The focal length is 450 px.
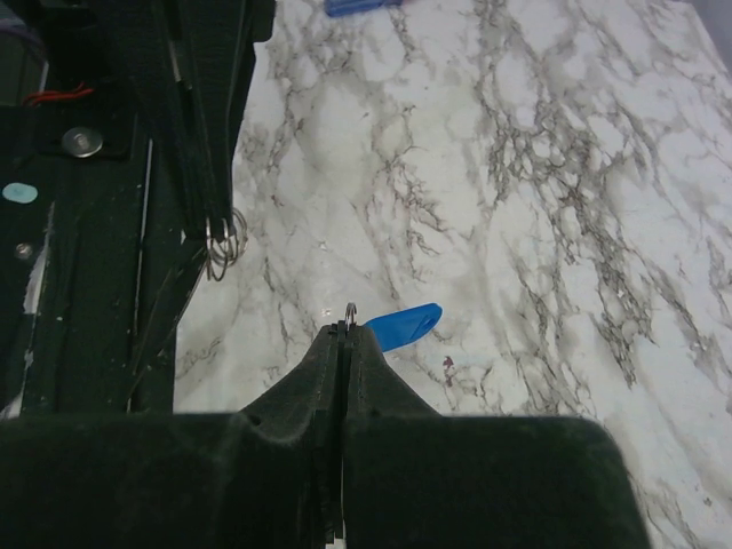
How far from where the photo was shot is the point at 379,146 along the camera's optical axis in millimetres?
435

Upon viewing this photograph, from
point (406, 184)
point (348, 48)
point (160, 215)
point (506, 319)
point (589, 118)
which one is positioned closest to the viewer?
point (160, 215)

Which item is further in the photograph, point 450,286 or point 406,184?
point 406,184

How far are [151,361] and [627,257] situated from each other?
44.5cm

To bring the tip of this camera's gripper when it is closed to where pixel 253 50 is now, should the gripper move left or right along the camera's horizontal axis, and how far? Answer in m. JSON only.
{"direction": "left", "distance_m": 0.039}

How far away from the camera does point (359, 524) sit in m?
0.03

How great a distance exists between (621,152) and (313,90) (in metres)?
0.35

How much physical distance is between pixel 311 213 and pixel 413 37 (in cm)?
26.7

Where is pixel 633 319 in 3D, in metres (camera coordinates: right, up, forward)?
(0.249, -0.040, 0.420)

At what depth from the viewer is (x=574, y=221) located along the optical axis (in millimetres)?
452

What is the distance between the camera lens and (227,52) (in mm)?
125

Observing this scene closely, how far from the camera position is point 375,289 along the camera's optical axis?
376 mm

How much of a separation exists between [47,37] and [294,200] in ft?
0.73

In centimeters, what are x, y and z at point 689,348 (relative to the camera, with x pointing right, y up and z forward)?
(30.4, -6.7, 42.2)

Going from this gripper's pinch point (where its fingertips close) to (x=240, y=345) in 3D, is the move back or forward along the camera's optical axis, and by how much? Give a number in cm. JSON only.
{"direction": "forward", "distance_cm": 18.6}

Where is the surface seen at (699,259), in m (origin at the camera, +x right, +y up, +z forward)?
(0.350, 0.020, 0.469)

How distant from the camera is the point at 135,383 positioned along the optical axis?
0.32m

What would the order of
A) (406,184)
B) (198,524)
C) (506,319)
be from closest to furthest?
(198,524), (506,319), (406,184)

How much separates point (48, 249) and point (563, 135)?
0.50 metres

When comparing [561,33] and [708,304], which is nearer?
[708,304]

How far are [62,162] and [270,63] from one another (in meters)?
0.21

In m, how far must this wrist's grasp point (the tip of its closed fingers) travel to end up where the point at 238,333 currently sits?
0.21

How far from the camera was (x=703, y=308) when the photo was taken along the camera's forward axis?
0.44m

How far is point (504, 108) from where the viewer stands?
1.620 feet

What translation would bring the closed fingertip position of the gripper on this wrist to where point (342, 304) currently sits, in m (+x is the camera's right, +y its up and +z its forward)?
(-0.016, -0.002, 0.216)

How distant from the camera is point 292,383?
0.303 feet

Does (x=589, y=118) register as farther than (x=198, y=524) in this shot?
Yes
